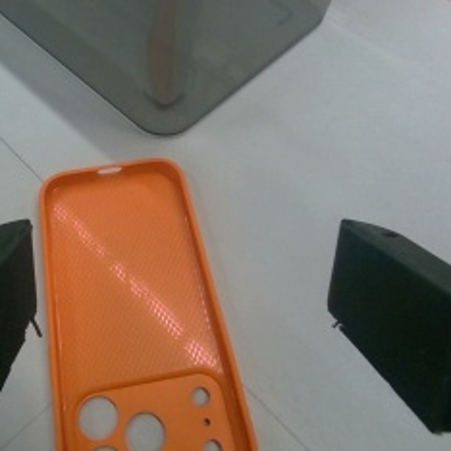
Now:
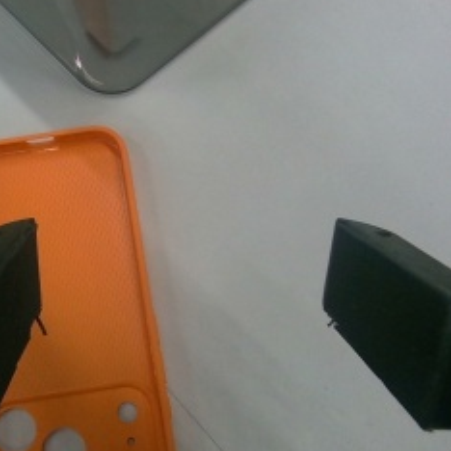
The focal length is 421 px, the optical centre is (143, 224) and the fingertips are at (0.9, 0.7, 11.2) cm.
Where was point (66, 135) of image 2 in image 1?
[131, 166]
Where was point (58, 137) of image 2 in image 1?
[125, 168]
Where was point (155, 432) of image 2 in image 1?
[228, 414]
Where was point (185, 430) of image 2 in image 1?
[255, 412]
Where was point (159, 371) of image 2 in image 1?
[228, 356]
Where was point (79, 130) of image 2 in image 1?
[143, 161]
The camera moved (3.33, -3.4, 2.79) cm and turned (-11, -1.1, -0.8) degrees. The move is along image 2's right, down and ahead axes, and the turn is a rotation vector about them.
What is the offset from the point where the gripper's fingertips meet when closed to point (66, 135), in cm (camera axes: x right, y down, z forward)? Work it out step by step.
In image 1: (131, 166)
Lens distortion: small
With the camera's turn undone = (131, 166) rotated by (11, 1.1, 0.8) degrees = (140, 80)
Shift in x = 140 - 66 = 74 px
Pixels from centre = 140 - 143 = -3 px
Depth = (focal length × move right - pixels from centre × move ahead) / shift = (421 × 3.33 - (-3) × 2.79) / 74 = (1401.93 - (-8.37)) / 74 = 1410.3 / 74 = 19.1 cm
Right of the camera = (x - centre x) × depth / focal length = (66 - 143) × 19.1 / 421 = -3.5 cm
Down from the camera = (y - centre y) × depth / focal length = (135 - 224) × 19.1 / 421 = -4.0 cm
Offset = (right, down, depth) - fingertips = (-3.5, -4.0, 19.1) - (0.9, 0.7, 11.2) = (-4.4, -4.7, 7.9) cm
Between the fingers? no
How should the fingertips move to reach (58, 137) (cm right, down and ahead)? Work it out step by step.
In image 1: (125, 168)
Lens distortion: small
With the camera's turn undone = (125, 168) rotated by (11, 1.1, 0.8) degrees = (134, 82)
Shift in x = 134 - 58 = 76 px
Pixels from centre = 134 - 143 = -9 px
Depth = (focal length × move right - pixels from centre × move ahead) / shift = (421 × 3.33 - (-9) × 2.79) / 76 = (1401.93 - (-25.11)) / 76 = 1427.04 / 76 = 18.8 cm
Right of the camera = (x - centre x) × depth / focal length = (58 - 143) × 18.8 / 421 = -3.8 cm
Down from the camera = (y - centre y) × depth / focal length = (137 - 224) × 18.8 / 421 = -3.9 cm
Offset = (right, down, depth) - fingertips = (-3.8, -3.9, 18.8) - (0.9, 0.7, 11.2) = (-4.7, -4.6, 7.6) cm
Between the fingers? no
